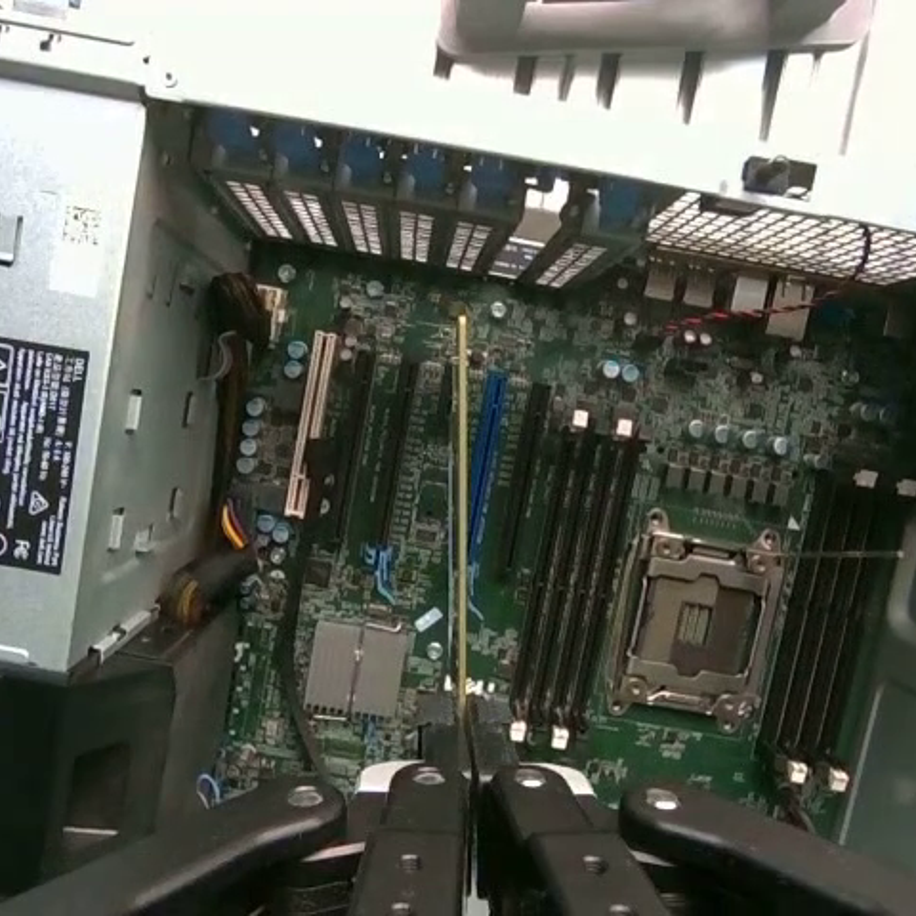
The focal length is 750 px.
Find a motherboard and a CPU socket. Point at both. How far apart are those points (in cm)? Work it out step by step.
Motherboard: at (691, 476), depth ~ 35.5 cm
CPU socket: at (701, 600), depth ~ 36.3 cm
Difference in the image plane ~ 6.1 cm
Depth difference = 36.3 - 35.5 = 0.8 cm
Straight-line distance = sqrt(difference in the image plane**2 + depth difference**2) = sqrt(6.1**2 + 0.8**2) = 6.2 cm
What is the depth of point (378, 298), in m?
0.35
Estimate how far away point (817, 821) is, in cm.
37.5
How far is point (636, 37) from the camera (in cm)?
35.9
